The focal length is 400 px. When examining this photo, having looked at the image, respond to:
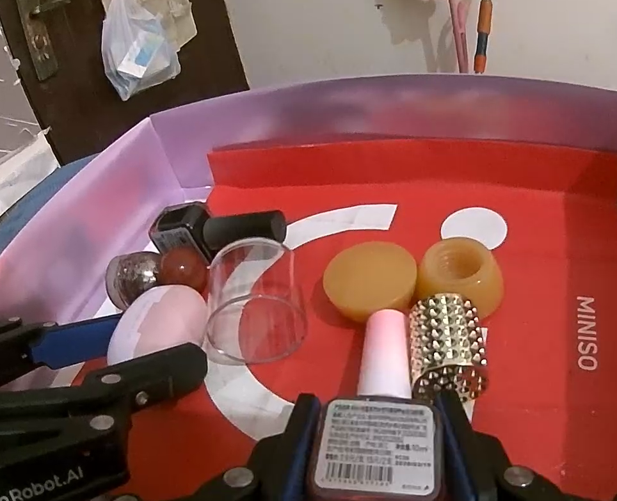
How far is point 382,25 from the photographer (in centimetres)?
109.4

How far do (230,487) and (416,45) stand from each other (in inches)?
50.88

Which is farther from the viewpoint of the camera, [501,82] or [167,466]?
[501,82]

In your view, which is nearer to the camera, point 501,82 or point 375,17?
point 501,82

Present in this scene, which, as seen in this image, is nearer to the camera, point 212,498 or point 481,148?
point 212,498

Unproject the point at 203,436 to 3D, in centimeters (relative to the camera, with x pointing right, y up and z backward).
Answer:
(-4.4, -7.0, -13.8)

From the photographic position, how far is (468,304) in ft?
0.43

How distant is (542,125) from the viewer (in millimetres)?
165

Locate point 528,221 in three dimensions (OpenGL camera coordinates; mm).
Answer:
(106, 17, -170)

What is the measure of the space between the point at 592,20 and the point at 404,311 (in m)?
1.22

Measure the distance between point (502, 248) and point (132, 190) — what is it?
24.4cm

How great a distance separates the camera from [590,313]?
124 millimetres

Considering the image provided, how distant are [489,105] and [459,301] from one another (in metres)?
0.11

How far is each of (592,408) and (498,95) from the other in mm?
148

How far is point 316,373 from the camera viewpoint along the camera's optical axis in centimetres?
14.6

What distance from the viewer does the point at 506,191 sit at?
189 mm

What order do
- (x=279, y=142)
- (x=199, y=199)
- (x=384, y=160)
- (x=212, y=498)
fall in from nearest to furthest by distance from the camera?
1. (x=212, y=498)
2. (x=384, y=160)
3. (x=279, y=142)
4. (x=199, y=199)

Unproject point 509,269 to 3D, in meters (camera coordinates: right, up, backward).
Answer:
(0.086, -0.006, -0.155)

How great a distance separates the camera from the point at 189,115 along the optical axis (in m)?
0.26

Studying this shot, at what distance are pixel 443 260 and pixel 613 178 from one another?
0.11m

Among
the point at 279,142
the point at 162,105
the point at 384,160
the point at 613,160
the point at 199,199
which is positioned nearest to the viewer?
the point at 613,160

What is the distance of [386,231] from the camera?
0.20m

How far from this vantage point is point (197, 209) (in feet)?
0.68
